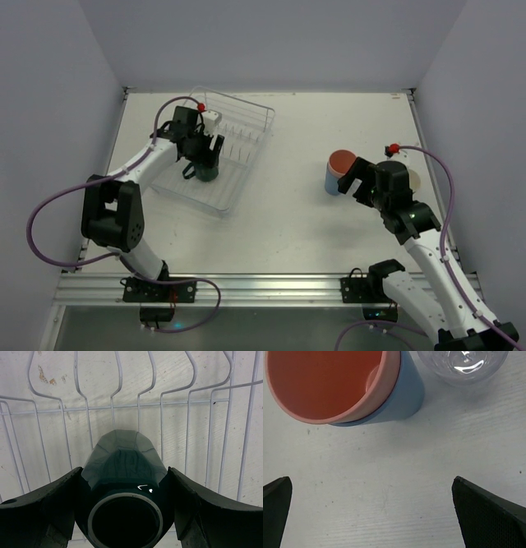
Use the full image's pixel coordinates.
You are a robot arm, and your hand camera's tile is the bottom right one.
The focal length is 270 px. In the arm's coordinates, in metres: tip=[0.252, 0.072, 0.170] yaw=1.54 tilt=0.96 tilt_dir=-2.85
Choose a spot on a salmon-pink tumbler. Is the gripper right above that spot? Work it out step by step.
Salmon-pink tumbler: at (328, 354)
Going straight down, the gripper lands at: (431, 460)
Error right in the image ≈ -0.062 m
Error up in the image ≈ 0.090 m
Image right, in the arm's axes = (cos(yaw), sin(yaw)) = (cos(1.54), sin(1.54)) = (0.031, 1.000)
Image up, in the arm's axes = (-sin(yaw), cos(yaw)) = (-1.000, 0.031)
Move = error right × image right + error up × image up = -0.062 × (0.031, 1.000) + 0.090 × (-1.000, 0.031) = (-0.092, -0.059) m
Goal = tip + move = (0.252, 0.072) + (-0.092, -0.059) = (0.160, 0.013) m
Distance to move = √((-0.092)² + (-0.059)²) = 0.109 m
Lined up (within 0.02 m)? 0.109 ≥ 0.02, so no
